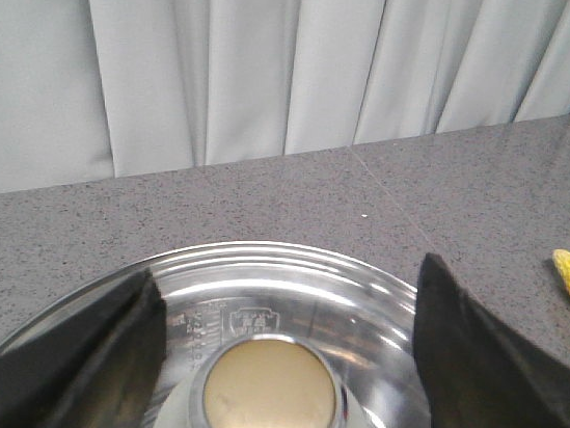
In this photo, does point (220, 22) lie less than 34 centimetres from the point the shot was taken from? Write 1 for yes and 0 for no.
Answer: 0
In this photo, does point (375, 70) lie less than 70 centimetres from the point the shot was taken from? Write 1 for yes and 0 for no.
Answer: 1
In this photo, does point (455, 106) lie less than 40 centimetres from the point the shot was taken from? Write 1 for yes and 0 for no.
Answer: 0
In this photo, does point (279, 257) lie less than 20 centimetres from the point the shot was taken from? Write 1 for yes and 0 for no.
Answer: 0
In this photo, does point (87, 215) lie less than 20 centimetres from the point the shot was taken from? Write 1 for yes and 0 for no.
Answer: 0
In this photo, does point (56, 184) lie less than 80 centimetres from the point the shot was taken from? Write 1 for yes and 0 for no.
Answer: 1
